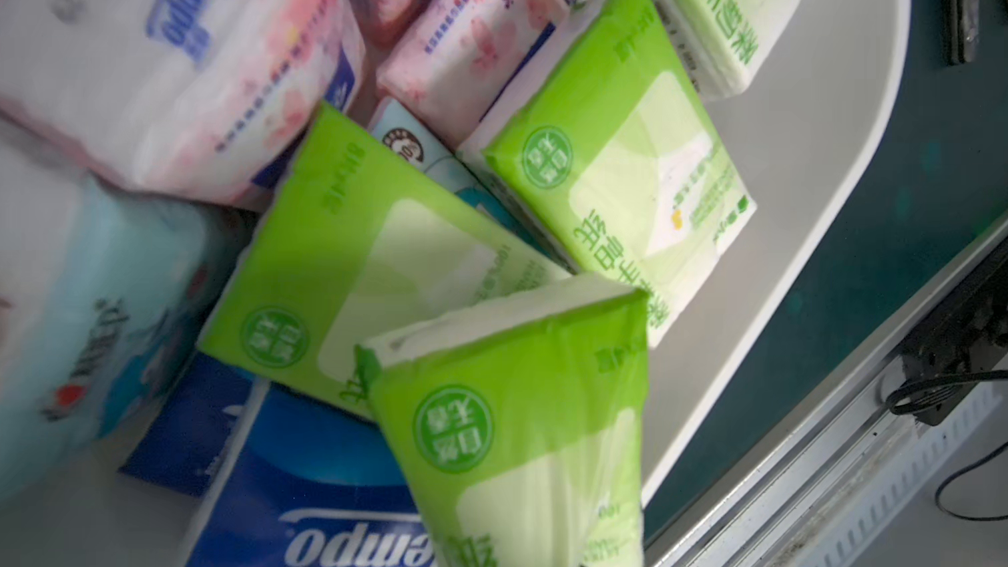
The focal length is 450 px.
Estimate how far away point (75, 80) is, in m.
0.06
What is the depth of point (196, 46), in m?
0.07
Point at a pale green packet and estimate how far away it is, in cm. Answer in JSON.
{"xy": [598, 149], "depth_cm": 10.7}
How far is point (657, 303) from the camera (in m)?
0.12
